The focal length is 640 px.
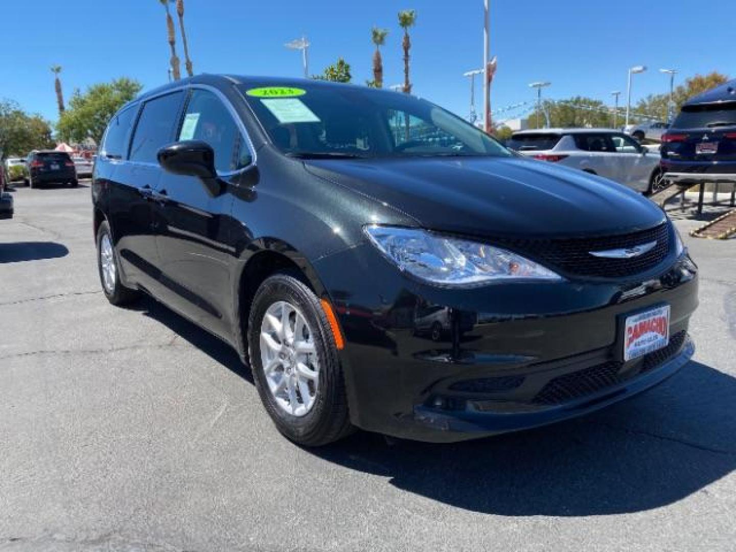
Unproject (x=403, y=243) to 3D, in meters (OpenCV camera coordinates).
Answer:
(0.13, -0.12, 2.35)

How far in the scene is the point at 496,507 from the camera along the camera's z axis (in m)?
2.41

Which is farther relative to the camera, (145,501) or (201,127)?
(201,127)

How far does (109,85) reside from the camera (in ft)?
182

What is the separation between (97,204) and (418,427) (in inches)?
166

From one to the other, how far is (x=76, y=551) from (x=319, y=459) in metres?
1.01

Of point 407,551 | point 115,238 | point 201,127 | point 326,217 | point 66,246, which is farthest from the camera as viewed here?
point 66,246

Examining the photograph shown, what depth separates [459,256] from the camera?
7.63ft

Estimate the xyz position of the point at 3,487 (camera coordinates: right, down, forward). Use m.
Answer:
(-1.51, 0.88, 2.64)

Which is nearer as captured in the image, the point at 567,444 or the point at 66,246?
the point at 567,444

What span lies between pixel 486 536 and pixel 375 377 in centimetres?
67

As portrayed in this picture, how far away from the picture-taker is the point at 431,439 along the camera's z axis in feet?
7.75

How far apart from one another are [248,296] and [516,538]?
1.65 meters

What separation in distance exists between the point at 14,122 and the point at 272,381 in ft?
159

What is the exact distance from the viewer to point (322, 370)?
2.56 metres

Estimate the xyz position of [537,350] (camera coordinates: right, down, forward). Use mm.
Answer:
(609, 269, 2289)

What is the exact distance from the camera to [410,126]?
3840 mm

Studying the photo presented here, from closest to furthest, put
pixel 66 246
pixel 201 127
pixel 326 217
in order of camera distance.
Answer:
pixel 326 217
pixel 201 127
pixel 66 246

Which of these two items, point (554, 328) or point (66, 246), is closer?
point (554, 328)

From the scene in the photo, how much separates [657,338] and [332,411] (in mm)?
1386

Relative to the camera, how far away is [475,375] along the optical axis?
2.27m

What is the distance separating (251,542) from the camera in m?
2.24

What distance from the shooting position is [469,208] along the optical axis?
8.13 ft
